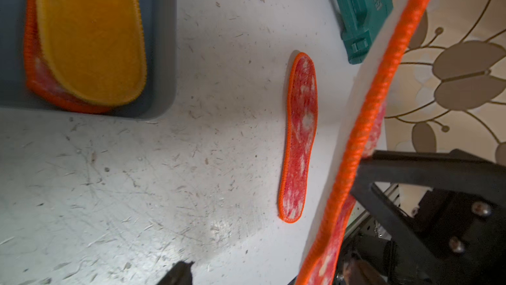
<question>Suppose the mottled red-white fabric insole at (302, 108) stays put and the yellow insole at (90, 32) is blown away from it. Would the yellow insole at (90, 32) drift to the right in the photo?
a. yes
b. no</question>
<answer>b.</answer>
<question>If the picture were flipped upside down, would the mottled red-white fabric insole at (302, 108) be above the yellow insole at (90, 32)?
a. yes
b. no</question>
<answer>a.</answer>
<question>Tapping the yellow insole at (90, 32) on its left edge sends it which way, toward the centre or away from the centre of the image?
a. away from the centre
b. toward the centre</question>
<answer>b.</answer>
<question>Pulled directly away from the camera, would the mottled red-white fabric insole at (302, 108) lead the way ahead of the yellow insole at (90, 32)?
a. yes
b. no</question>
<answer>a.</answer>
